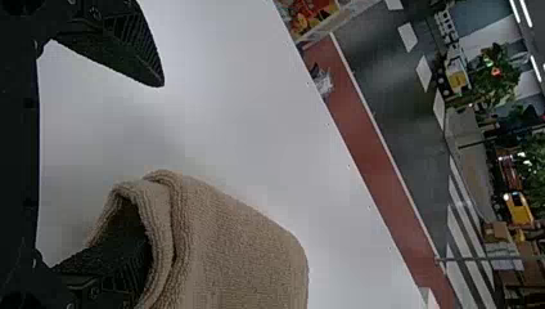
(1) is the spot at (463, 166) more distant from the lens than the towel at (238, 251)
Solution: yes
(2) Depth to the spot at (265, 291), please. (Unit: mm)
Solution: approx. 229 millimeters
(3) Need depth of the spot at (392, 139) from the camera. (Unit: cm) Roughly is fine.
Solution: approx. 333 centimeters
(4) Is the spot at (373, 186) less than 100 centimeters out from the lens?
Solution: no
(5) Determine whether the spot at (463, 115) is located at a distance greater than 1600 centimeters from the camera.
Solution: no
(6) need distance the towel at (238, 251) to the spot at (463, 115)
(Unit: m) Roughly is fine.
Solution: approx. 9.09 meters
